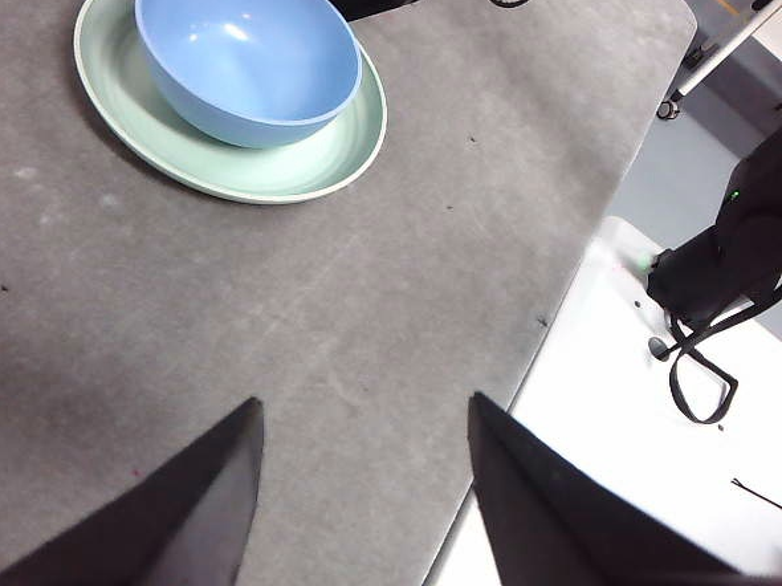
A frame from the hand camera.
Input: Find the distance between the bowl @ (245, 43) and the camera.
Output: 423 mm
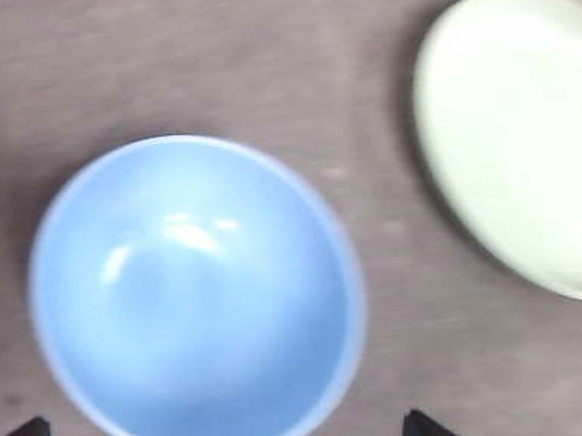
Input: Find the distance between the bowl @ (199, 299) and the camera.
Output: 318 mm
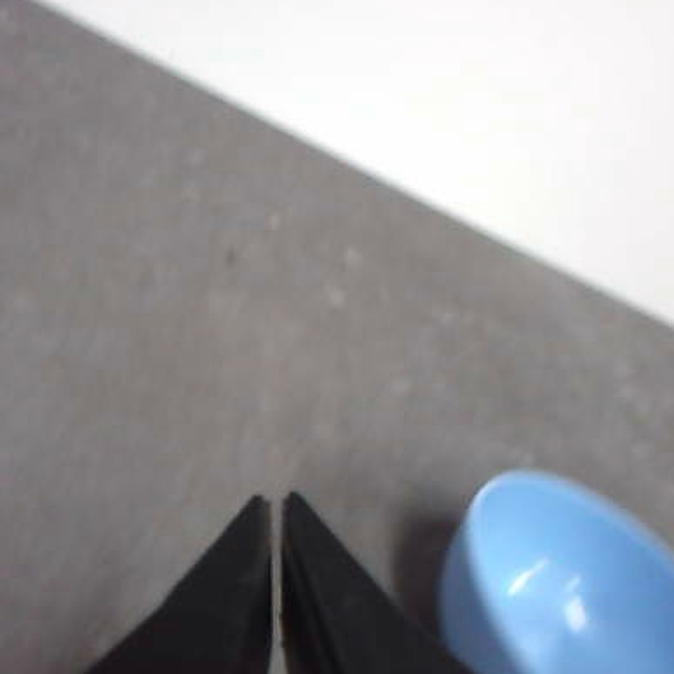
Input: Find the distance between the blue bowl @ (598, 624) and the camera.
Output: 346 mm
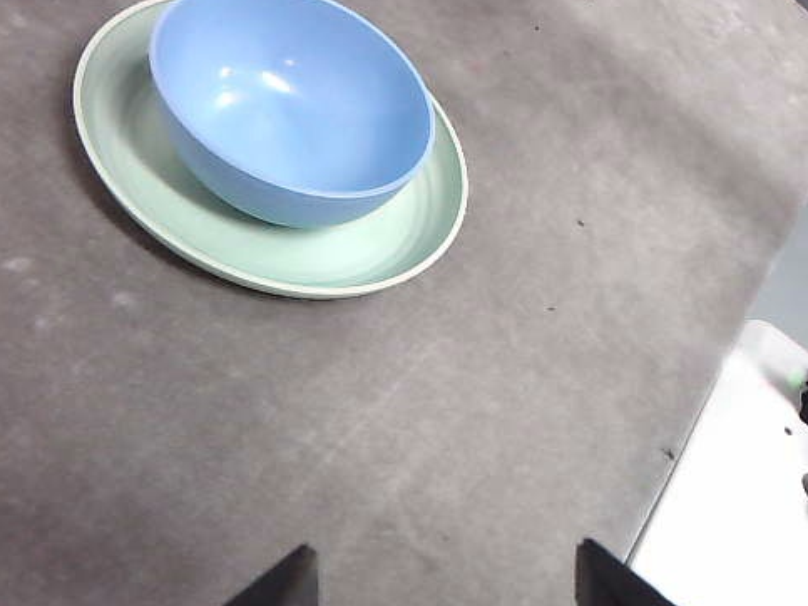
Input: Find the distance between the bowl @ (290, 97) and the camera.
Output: 424 mm
